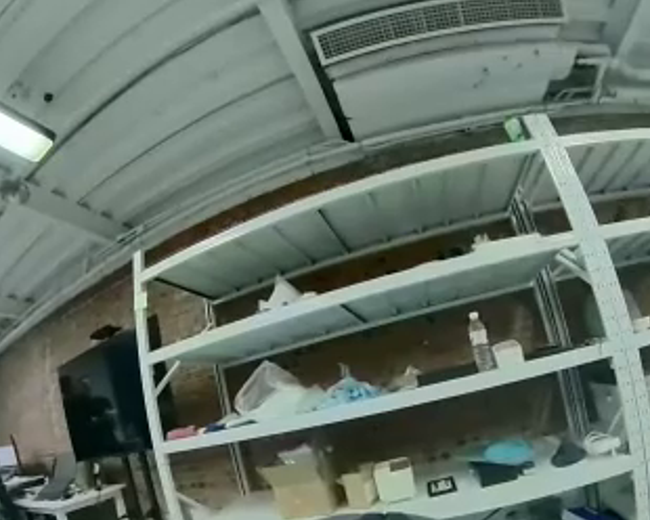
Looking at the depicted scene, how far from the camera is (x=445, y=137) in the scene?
1.93 m

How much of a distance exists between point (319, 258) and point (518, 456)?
141.4 centimetres

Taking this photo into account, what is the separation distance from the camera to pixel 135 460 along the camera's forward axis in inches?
78.00

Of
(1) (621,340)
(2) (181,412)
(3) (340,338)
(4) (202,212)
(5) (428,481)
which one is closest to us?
(1) (621,340)

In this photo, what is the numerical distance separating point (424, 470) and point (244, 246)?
136.3 centimetres

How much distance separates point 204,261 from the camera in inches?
62.11

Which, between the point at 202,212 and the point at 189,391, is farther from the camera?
the point at 202,212

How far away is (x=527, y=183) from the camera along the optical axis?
1.38 m

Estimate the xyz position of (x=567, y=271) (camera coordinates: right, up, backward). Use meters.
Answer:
(1.213, 0.013, -1.357)

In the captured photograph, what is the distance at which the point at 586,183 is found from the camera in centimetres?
137.8

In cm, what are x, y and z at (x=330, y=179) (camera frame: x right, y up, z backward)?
(2.7, 52.1, -213.1)

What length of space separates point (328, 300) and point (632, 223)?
1171 millimetres

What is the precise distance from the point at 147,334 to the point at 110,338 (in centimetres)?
62.8

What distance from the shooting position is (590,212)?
3.097ft

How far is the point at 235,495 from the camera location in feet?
5.36

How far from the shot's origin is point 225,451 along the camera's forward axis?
1757 mm

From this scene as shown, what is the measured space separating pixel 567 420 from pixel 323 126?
216.9cm

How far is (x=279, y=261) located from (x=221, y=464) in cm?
133.5

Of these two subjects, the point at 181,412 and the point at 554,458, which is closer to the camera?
the point at 554,458

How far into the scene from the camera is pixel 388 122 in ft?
6.13

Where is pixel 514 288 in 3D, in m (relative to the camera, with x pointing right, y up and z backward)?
(0.975, -0.102, -1.477)

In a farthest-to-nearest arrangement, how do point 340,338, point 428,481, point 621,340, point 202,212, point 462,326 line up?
point 202,212
point 340,338
point 462,326
point 428,481
point 621,340

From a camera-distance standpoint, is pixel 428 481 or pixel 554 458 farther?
pixel 428 481
